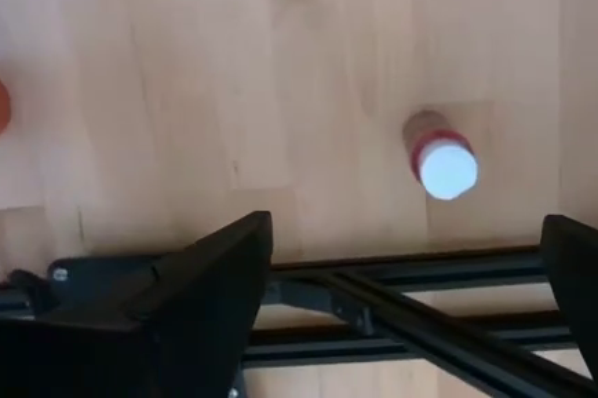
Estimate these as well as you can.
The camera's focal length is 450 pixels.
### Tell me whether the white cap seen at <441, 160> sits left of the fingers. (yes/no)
no

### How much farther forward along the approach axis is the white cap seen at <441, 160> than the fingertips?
In the pointing direction, the distance still to close between the jaws and the white cap seen at <441, 160> is 100 millimeters.

